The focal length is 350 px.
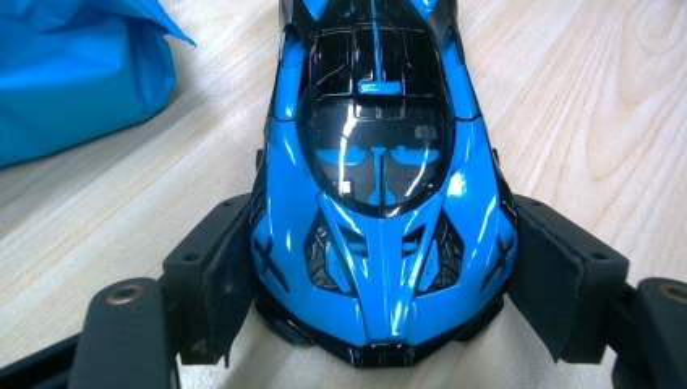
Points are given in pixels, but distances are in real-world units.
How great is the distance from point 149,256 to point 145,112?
53 millimetres

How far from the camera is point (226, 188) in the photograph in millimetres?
118

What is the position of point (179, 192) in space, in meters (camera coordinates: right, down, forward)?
(-0.055, -0.001, 0.117)

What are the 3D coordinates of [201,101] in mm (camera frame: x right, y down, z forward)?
(-56, -37, 137)

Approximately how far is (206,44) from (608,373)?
0.586 feet

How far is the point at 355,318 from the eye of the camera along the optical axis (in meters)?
0.072

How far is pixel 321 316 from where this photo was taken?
0.239ft

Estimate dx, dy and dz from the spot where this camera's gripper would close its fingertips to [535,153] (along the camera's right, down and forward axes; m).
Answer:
(0.060, -0.023, 0.014)

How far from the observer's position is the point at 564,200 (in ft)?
0.386

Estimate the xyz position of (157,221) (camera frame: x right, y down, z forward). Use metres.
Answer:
(-0.059, 0.008, 0.111)

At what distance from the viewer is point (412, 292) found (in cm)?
8.2

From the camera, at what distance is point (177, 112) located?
0.440ft

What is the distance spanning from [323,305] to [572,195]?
97mm

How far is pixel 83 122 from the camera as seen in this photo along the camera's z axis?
11.3 cm

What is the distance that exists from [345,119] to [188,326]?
0.056 meters

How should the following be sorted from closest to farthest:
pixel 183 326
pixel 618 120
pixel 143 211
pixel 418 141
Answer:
pixel 183 326
pixel 418 141
pixel 143 211
pixel 618 120

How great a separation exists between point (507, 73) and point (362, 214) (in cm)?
11.0

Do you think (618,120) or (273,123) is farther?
(618,120)

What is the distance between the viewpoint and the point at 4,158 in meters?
0.109

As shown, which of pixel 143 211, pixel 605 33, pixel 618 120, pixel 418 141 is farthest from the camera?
pixel 605 33

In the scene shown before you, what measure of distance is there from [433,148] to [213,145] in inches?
3.17

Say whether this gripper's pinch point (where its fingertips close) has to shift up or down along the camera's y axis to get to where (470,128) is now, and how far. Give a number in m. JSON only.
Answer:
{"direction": "up", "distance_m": 0.025}

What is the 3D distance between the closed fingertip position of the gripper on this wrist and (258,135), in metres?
0.053

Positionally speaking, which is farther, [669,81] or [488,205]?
[669,81]

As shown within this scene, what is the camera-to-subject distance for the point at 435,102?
8.9cm

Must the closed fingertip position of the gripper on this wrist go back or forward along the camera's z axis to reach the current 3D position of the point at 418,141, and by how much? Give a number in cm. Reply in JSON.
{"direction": "back", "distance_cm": 2.8}

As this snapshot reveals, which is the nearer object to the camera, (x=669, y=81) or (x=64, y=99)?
(x=64, y=99)
